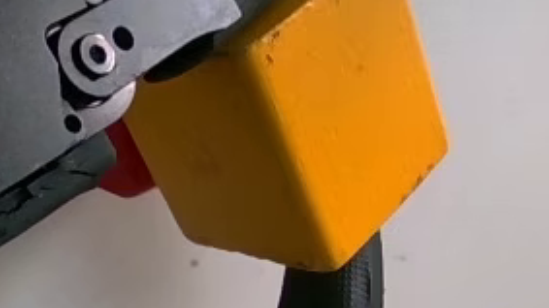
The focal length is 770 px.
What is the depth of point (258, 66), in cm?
12.2
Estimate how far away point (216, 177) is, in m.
0.149
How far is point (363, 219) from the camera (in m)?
0.146
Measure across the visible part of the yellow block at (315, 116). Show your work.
Actual span ≈ 6.3 cm
Edge pixels: (179, 223), (417, 37)
Apparent span = √((417 - 179)² + (223 - 37)²) = 302 px
